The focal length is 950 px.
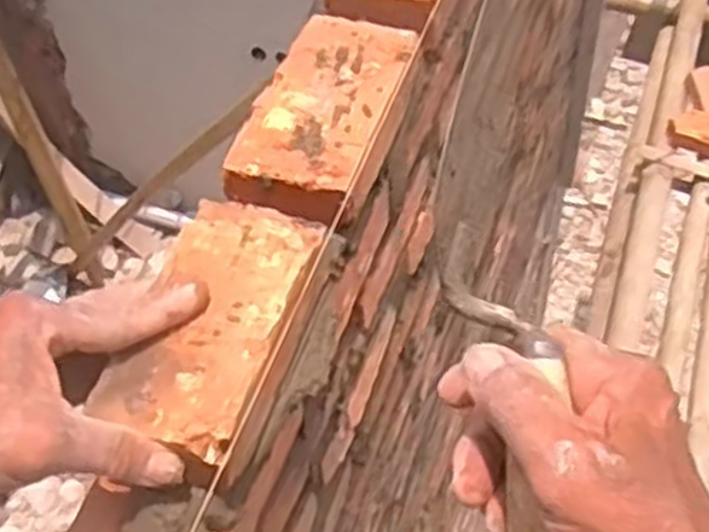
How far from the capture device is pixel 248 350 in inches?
17.86

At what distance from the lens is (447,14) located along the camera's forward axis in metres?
0.677

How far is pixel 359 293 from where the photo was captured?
1.978 ft

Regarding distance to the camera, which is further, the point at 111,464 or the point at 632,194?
the point at 632,194

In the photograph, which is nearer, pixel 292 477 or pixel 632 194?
pixel 292 477

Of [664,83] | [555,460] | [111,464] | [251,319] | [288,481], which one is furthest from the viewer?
[664,83]

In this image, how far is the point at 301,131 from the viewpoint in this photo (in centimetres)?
54.6

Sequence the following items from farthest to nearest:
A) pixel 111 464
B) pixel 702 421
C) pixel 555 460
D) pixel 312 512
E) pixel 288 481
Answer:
1. pixel 702 421
2. pixel 312 512
3. pixel 288 481
4. pixel 111 464
5. pixel 555 460

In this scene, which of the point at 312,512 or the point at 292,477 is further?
the point at 312,512

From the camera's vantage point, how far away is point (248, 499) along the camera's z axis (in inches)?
18.82

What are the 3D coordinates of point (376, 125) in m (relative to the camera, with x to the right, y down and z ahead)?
(0.013, -0.081, 0.551)

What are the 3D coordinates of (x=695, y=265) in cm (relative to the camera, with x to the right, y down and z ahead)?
(57.0, -0.1, 158.3)

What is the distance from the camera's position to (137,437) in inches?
16.71

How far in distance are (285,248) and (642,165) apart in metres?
1.377

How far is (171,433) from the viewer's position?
43.1 centimetres

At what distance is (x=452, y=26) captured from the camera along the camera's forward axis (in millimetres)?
702

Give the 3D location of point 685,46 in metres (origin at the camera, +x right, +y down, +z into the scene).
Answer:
(0.656, -0.436, 1.872)

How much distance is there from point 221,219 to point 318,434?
0.153 meters

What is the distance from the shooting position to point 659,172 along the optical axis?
169.6 cm

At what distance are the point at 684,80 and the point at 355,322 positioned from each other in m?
1.426

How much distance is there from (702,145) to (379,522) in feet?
3.857

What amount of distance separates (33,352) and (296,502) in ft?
0.723

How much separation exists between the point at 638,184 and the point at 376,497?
1.092 m
